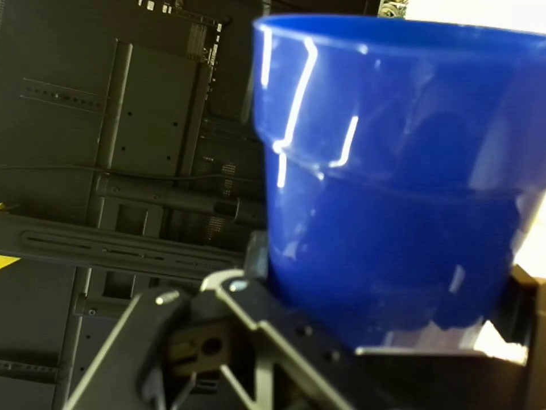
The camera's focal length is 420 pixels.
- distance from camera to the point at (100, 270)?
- Looks like 92.1 centimeters.
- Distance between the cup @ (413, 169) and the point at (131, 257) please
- Estimated: 90.7 centimeters.
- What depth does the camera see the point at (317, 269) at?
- That's 11.2 centimeters.
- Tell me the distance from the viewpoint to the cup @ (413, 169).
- I'd estimate 8.4 centimeters.
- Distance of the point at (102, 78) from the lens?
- About 93.0 centimeters.
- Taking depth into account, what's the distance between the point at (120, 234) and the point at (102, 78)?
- Close to 34.2 centimeters.
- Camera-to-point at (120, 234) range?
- Depth: 91.5 centimeters.
